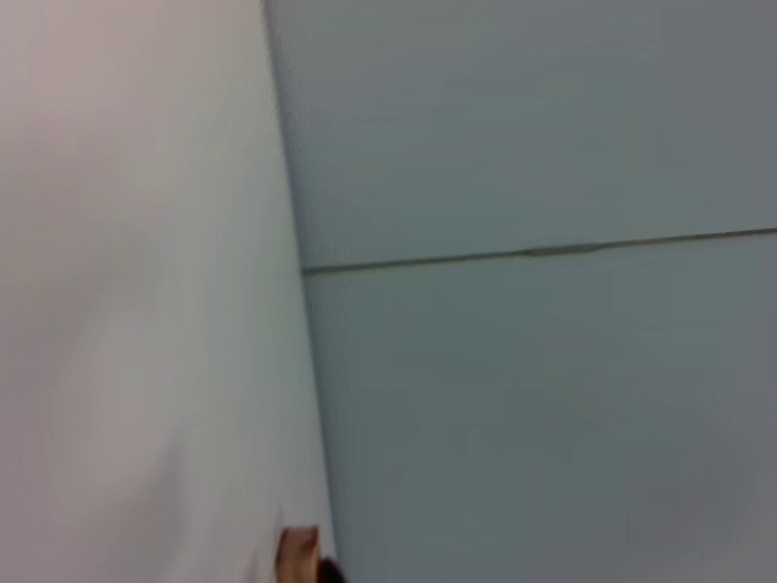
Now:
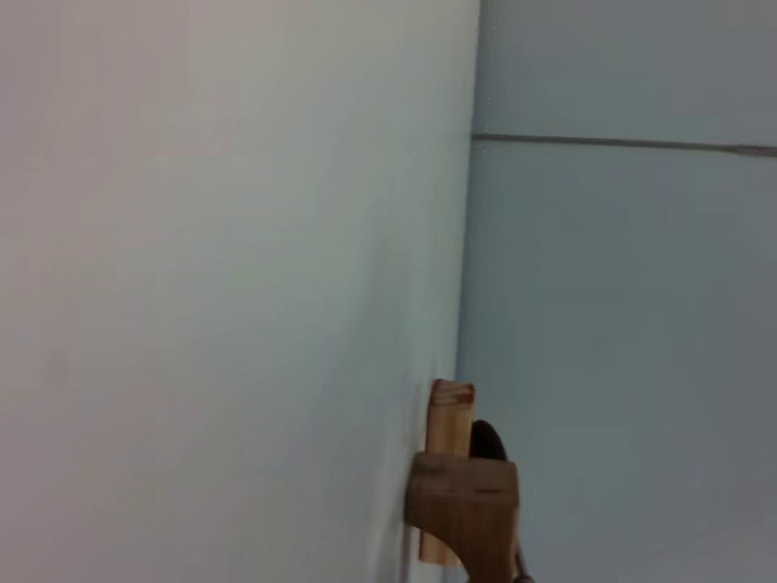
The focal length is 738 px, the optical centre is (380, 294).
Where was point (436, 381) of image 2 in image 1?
[283, 533]
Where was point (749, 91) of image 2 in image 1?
[524, 204]
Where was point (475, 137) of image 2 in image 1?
[306, 271]
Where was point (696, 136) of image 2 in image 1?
[489, 246]
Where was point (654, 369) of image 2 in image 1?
[498, 447]
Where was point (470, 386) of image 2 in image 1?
[314, 530]
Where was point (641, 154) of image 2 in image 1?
[449, 267]
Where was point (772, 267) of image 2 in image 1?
[573, 344]
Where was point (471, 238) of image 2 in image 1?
[320, 359]
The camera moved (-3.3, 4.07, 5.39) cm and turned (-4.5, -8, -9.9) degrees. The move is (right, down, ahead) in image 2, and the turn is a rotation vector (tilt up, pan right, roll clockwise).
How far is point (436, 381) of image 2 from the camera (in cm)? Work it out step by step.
Same point in image 1: (283, 533)
Lens distortion: small
Without the rotation = (283, 533) rotated by (4.5, 8, 9.9) degrees = (354, 458)
Disparity in x = 354 - 436 = -82 px
Pixels from centre = 354 - 380 = -26 px
Depth = (focal length * move right - pixels from centre * move ahead) / disparity = (738 * (-3.3) - (-26) * 5.39) / (-82) = (-2435.4 - (-140.14)) / (-82) = -2295.26 / (-82) = 28.0 cm
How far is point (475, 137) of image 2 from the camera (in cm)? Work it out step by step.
Same point in image 1: (306, 271)
Lens distortion: small
Without the rotation = (306, 271) rotated by (4.5, 8, 9.9) degrees = (419, 210)
Disparity in y = 210 - 137 = 73 px
Pixels from centre = 210 - 294 = -84 px
Depth = (focal length * move down - pixels from centre * move ahead) / disparity = (738 * 4.07 - (-84) * 5.39) / 73 = (3003.66 - (-452.76)) / 73 = 3456.42 / 73 = 47.3 cm
